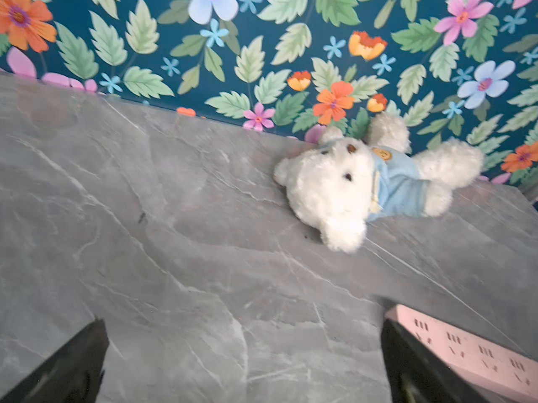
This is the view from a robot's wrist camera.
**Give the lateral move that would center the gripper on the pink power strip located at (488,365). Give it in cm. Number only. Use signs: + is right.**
+27.5

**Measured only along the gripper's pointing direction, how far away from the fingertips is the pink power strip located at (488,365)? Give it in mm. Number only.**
134

